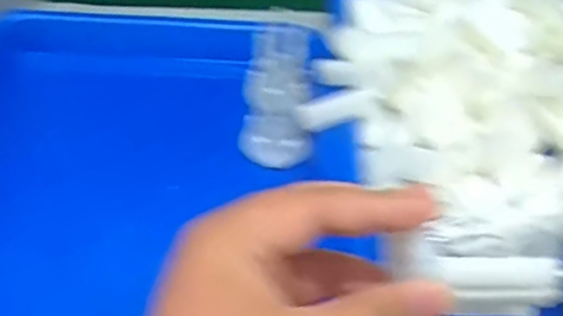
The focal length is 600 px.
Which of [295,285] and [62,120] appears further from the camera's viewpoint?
[62,120]

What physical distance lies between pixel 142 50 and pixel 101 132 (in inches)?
2.57

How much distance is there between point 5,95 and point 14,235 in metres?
0.092

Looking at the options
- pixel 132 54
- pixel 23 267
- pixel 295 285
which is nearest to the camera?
pixel 295 285

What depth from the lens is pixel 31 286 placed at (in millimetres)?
368

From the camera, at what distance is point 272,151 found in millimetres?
383

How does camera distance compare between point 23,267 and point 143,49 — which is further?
point 143,49

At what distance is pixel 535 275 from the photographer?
231mm

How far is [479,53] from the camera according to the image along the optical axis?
1.248ft

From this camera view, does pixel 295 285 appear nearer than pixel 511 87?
Yes

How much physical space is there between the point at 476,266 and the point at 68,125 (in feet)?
0.927

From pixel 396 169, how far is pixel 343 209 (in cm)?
14.8

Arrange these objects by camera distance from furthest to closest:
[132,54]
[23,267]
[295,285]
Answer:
1. [132,54]
2. [23,267]
3. [295,285]

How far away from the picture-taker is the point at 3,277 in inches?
14.17

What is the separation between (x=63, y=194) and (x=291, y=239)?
22.3cm

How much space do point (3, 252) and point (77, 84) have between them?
0.120 meters

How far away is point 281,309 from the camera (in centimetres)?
21.2

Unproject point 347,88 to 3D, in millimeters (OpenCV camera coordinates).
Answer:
(43, -45, 395)

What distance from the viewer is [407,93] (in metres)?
0.389

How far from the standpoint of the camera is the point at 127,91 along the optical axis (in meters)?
0.419

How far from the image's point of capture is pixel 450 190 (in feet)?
1.183

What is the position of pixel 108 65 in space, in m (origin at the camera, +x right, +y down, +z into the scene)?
(-0.120, -0.064, 0.418)

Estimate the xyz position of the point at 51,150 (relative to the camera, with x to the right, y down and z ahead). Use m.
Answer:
(-0.150, -0.005, 0.393)
